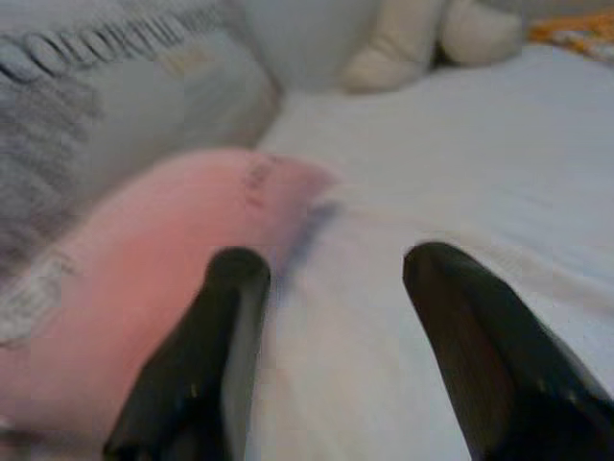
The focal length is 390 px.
Estimate the distance from the camera to the spot at pixel (x=199, y=46).
A. 0.43 m
B. 1.53 m
C. 0.81 m
-> C
distance from camera to the spot at pixel (x=578, y=26)?
A. 0.54 m
B. 0.30 m
C. 0.99 m
-> C
Estimate the distance from the camera to the spot at pixel (x=70, y=146).
A. 0.16 m
B. 0.47 m
C. 0.28 m
D. 0.10 m
-> B
Find the distance between the spot at pixel (x=307, y=230) and the camera.
A. 0.86 m
B. 0.51 m
-> B
